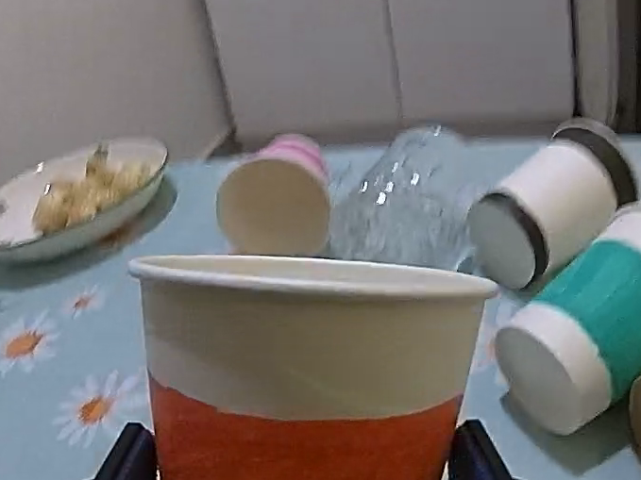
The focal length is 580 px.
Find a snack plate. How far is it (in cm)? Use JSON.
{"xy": [70, 213], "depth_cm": 45.5}
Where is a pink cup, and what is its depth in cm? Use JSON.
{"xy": [273, 204], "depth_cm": 36.0}
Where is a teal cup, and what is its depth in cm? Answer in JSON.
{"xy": [608, 317], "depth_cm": 20.2}
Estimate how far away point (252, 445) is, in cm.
9.4
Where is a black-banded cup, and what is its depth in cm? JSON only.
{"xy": [551, 213], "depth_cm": 28.5}
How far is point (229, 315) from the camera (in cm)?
9.0
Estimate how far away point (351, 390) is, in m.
0.091
